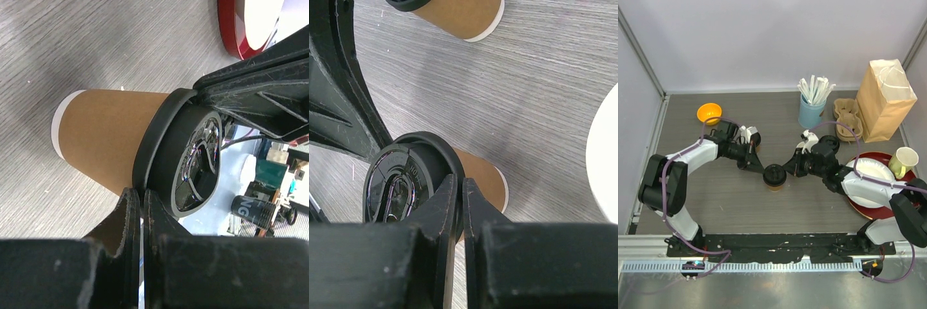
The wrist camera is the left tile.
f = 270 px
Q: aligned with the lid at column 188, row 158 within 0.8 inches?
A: no
